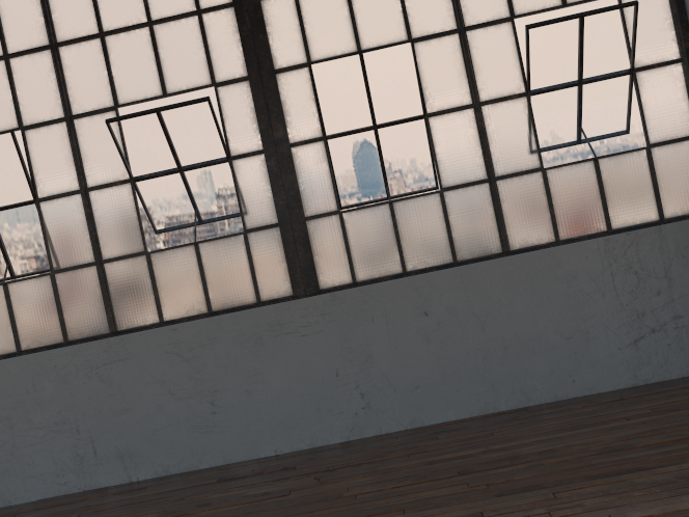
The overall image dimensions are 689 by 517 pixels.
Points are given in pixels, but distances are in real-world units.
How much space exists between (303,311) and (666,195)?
2234 millimetres

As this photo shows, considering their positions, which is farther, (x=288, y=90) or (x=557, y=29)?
(x=288, y=90)

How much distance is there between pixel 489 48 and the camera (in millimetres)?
5510

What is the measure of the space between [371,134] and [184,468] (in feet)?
7.58

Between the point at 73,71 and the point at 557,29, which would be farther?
the point at 73,71

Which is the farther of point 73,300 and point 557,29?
point 73,300

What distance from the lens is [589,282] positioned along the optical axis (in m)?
5.41

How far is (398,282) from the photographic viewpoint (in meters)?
5.45

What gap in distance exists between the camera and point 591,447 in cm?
415

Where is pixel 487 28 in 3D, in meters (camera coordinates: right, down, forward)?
(0.84, -1.35, 5.51)

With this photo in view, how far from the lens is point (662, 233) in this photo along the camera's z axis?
17.7 ft

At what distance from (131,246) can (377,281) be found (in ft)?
4.98

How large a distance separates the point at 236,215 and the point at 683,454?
124 inches

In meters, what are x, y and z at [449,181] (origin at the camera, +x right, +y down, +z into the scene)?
(0.62, -0.46, 5.52)

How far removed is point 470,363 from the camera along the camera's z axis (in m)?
5.43

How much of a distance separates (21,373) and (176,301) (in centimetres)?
105

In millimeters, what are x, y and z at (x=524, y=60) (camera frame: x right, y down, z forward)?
(2871, -3153, 14942)

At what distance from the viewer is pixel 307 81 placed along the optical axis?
5.55m

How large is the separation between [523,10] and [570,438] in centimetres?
256

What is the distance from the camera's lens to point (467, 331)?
5.44 m

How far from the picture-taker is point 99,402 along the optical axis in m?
5.52
